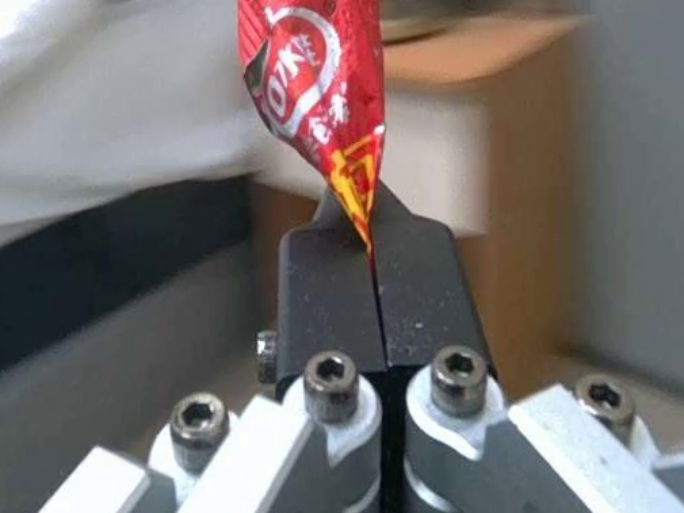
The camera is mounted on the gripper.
Prompt: Along the viewing direction, how far away is the point at (x=351, y=274), in metres? Leave out the unit.
Response: 0.124

Prompt: Is the point at (x=16, y=41) more remote from the camera than the point at (x=683, y=333)? Return a boolean.
Response: False

Prompt: Where along the depth axis is the point at (x=145, y=367), counting from the camera, in metres? Leave out the unit.
Response: 1.090

Prompt: The point at (x=542, y=90) is how far from the camera, in metres? Leave out the unit.
Response: 0.785

Prompt: Give an estimate of the distance between the point at (x=542, y=90) and the point at (x=145, y=367). (Unit: metres) Leave out the unit.
Response: 0.703

Prompt: What distance separates the point at (x=495, y=238) from the camera, in metres? Leave out the unit.
Response: 0.740

Prompt: depth from camera for the point at (x=516, y=325)
(Unit: metres) Leave out the unit.
Response: 0.829

